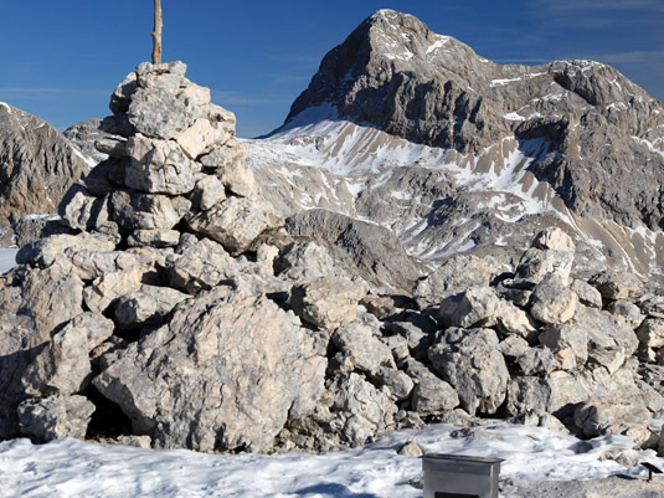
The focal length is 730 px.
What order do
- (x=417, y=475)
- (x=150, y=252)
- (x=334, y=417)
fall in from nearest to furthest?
(x=417, y=475)
(x=334, y=417)
(x=150, y=252)

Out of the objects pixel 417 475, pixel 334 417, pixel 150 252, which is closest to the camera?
pixel 417 475

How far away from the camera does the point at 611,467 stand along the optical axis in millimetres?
11104

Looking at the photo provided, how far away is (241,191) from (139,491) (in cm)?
838

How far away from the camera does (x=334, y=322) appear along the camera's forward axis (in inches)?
549

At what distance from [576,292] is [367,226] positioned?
62876 millimetres

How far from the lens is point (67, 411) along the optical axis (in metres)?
12.3

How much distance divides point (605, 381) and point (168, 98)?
36.6ft

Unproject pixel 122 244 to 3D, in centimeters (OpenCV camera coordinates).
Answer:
(-459, -12, 1630)

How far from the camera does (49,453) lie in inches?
449

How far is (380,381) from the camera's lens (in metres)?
14.1

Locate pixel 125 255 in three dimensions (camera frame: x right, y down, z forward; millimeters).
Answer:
(-4091, 113, 14795)

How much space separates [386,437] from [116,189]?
8.43 meters

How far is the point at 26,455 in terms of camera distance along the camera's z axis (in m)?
11.3

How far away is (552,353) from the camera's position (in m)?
14.7

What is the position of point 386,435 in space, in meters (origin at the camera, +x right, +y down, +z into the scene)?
(0.96, 3.24, 13.00)

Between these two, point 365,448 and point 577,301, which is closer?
point 365,448

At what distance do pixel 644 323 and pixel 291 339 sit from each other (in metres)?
9.13

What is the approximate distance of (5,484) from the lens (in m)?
10.2

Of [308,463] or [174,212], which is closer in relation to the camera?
[308,463]

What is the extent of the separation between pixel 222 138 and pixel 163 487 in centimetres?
935

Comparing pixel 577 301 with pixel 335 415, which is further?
pixel 577 301

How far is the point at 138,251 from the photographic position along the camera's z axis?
15454mm
